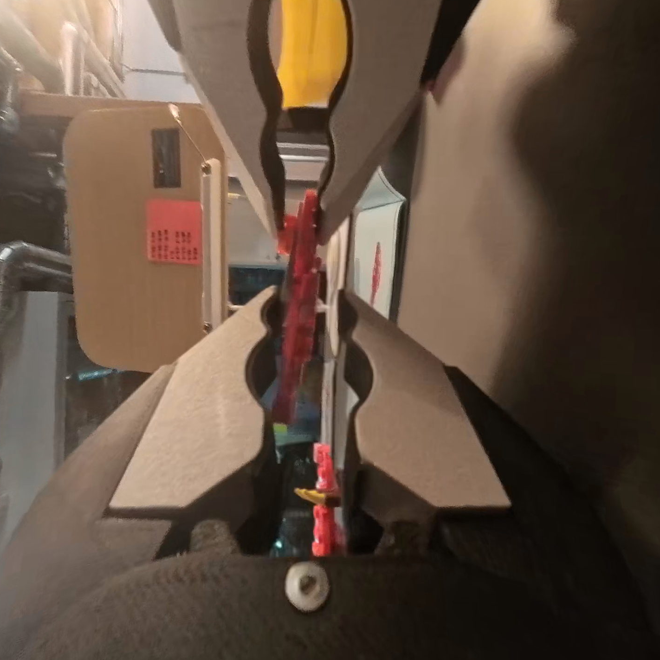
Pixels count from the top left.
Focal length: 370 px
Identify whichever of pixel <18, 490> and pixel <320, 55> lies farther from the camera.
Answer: pixel <18, 490>
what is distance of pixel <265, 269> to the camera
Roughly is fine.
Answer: 4.3 m
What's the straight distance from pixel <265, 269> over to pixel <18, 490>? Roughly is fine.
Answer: 2.9 m
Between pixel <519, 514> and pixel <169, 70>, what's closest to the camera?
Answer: pixel <519, 514>
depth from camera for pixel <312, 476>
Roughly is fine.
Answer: 3.9 m
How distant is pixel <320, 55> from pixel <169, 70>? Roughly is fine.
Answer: 5.5 m
